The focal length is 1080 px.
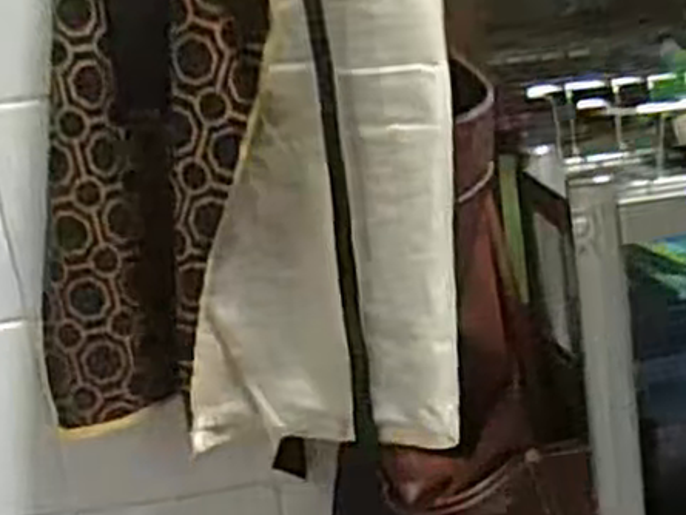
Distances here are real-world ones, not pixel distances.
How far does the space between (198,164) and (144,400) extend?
17.9 centimetres

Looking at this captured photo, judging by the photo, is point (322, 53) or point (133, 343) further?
point (133, 343)

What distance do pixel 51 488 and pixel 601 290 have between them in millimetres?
452

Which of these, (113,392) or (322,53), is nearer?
(322,53)

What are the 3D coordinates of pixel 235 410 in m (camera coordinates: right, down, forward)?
(-0.074, 0.109, 0.765)

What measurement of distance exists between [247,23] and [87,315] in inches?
8.73

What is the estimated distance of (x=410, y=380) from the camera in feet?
2.191

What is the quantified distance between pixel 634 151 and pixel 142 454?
42.2 centimetres

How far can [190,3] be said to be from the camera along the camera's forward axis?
679 mm

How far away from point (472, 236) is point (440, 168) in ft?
0.267

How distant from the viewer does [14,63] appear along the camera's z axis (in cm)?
76.9

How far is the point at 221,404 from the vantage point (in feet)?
2.506

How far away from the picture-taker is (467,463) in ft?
2.396

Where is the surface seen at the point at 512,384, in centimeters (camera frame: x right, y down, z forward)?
(11.8, 8.8, 73.3)

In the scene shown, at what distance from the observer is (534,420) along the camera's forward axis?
747 mm

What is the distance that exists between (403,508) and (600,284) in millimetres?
223

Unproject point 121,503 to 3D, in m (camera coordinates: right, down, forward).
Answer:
(-0.169, 0.191, 0.838)

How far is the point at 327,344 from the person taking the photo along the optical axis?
714 millimetres

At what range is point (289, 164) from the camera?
713mm

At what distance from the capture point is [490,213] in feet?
2.403
